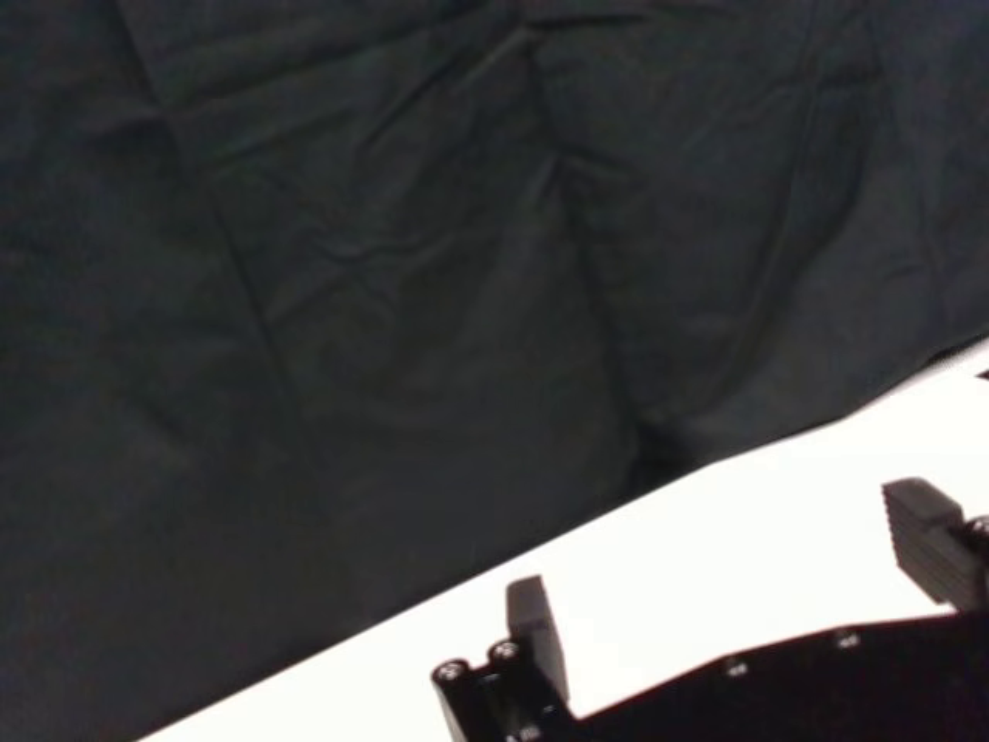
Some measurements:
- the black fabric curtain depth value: 41.7 cm.
